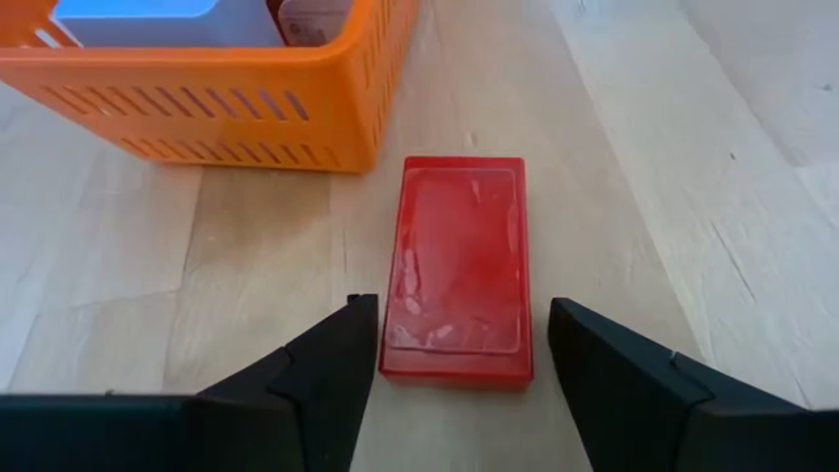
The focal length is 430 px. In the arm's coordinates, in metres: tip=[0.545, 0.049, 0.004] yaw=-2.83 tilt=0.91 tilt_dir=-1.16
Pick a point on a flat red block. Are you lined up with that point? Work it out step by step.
Flat red block: pixel (456, 269)
Where the gripper would land if lowered vertically: (462, 314)
Offset right in the image ≈ -0.001 m
Offset up in the image ≈ 0.008 m
Image right, in the arm's axes = (cos(yaw), sin(yaw)) = (cos(-2.83), sin(-2.83)) = (-0.952, -0.307)
Image up, in the arm's axes = (-sin(yaw), cos(yaw)) = (0.307, -0.952)
Move = offset right × image right + offset up × image up = -0.001 × (-0.952, -0.307) + 0.008 × (0.307, -0.952) = (0.003, -0.007) m
Goal = tip + move = (0.545, 0.049) + (0.003, -0.007) = (0.548, 0.042) m
Distance to move = √(0.003² + (-0.007)²) = 0.008 m
Lined up (within 0.02 m)? 0.008 < 0.02, so yes
